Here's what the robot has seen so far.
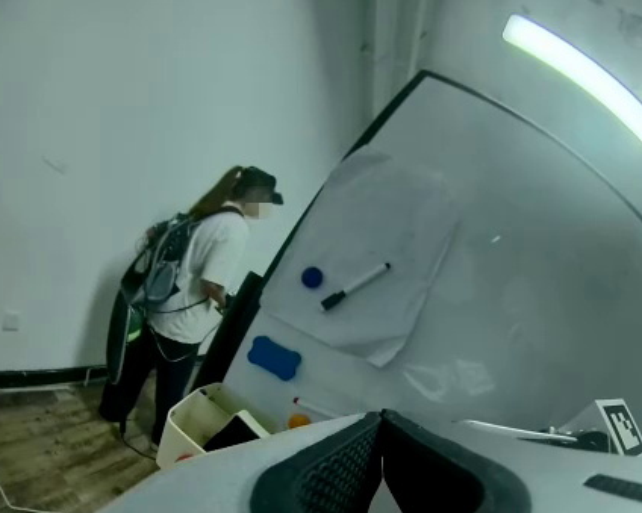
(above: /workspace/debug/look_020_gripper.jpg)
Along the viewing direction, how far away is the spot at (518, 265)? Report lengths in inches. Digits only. 10.9
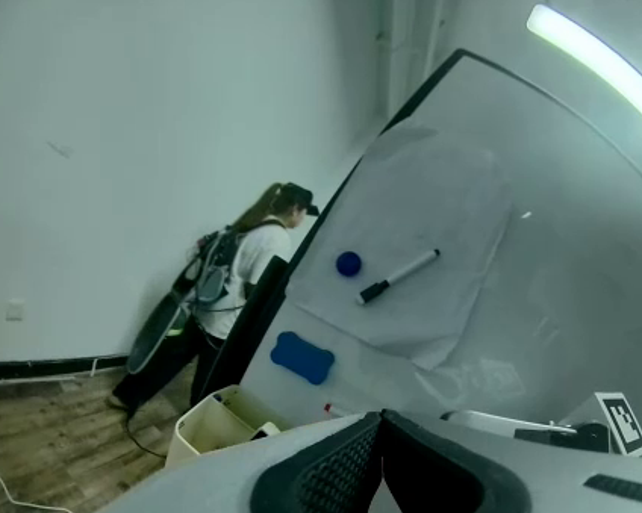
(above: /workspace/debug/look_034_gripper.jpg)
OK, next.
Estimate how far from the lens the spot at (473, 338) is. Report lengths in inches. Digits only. 8.6
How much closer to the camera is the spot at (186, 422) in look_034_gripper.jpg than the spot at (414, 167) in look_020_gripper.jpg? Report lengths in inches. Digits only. 5.9
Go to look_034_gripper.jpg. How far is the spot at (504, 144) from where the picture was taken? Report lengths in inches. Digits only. 11.2
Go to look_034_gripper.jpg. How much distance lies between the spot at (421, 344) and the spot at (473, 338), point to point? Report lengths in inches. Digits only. 2.7
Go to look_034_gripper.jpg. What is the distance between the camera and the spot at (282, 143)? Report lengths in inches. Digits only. 68.1
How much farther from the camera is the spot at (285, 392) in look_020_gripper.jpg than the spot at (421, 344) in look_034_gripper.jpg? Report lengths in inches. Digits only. 2.6
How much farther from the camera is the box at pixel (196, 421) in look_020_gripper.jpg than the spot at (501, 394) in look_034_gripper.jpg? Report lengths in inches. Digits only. 2.5
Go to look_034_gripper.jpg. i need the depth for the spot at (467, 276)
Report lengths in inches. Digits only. 9.3
